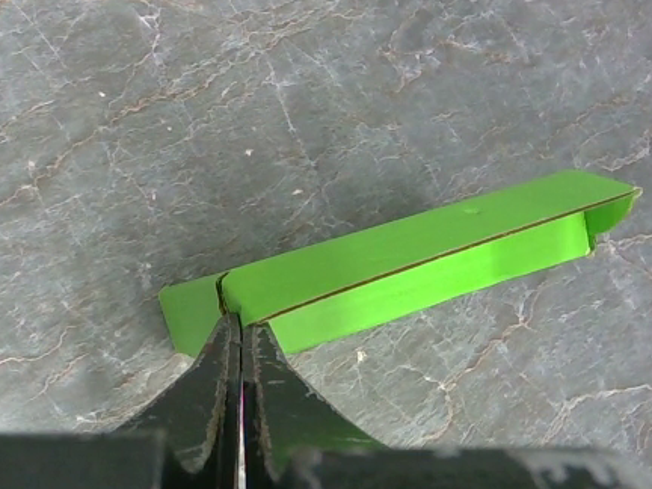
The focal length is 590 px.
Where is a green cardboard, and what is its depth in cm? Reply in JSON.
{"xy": [337, 287], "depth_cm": 14.1}
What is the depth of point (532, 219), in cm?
16.0
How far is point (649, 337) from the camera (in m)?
0.291
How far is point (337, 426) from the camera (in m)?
0.083
